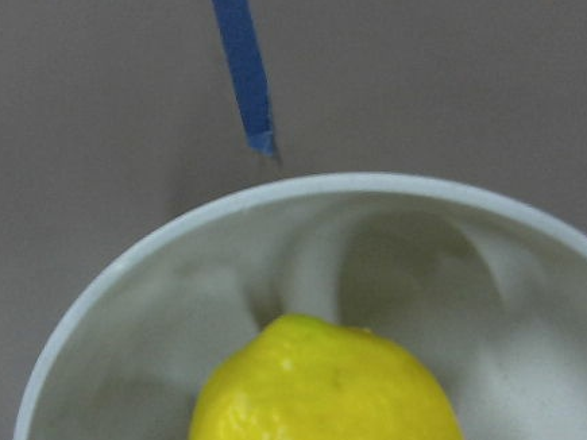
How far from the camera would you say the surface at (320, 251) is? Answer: about 19.0 centimeters
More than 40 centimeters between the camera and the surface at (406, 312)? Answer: no
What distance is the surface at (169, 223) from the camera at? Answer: about 18.3 centimeters
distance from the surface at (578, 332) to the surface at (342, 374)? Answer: about 8.1 centimeters
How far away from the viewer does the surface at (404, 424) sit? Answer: about 14.0 centimeters
